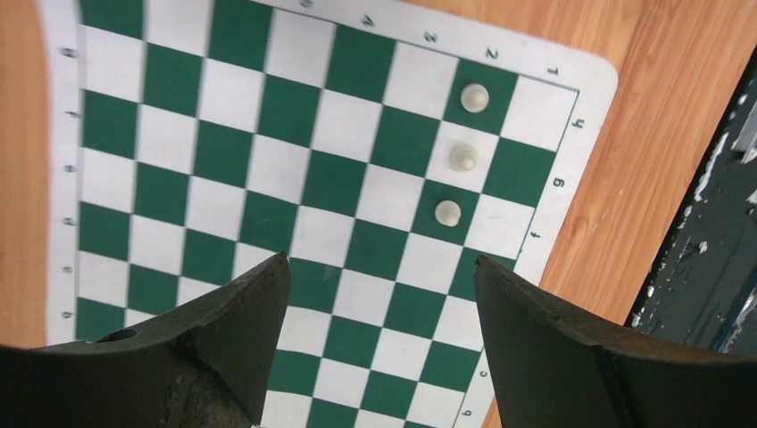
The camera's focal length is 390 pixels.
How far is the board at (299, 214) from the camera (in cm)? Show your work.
Physical size: about 34.5 cm
Edges: (51, 214), (564, 214)
Size in the image = 564 - 51 = 513 px
Distance = focal length * physical size / size in the image = 390 * 34.5 / 513 = 26.2 cm
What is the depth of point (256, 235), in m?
0.260
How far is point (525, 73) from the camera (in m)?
0.226
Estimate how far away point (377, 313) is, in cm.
27.3
